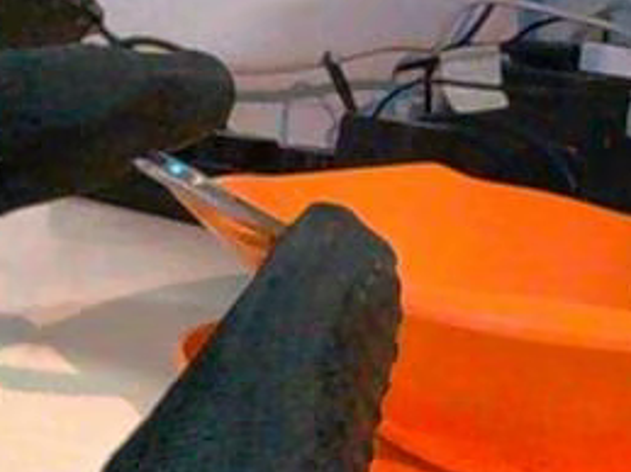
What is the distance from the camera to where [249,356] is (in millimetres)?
75

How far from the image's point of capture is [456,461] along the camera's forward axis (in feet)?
0.75

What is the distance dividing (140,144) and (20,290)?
0.694 ft

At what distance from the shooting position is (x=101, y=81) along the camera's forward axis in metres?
0.19

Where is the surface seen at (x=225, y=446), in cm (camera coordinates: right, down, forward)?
(-0.6, 1.4, 6.7)

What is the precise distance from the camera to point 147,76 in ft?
0.64

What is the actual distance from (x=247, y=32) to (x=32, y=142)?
58.1cm

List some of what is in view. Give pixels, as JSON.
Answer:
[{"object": "bowl", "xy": [529, 295]}]

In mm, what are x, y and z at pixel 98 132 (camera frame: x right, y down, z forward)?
(-39, -19, 186)

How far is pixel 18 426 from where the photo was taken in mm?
270

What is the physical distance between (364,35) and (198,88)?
593 mm

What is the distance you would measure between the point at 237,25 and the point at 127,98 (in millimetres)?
562

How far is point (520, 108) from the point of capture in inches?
25.40

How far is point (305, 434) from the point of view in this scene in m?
0.07

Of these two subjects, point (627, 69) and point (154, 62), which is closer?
point (154, 62)

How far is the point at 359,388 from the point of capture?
84 mm
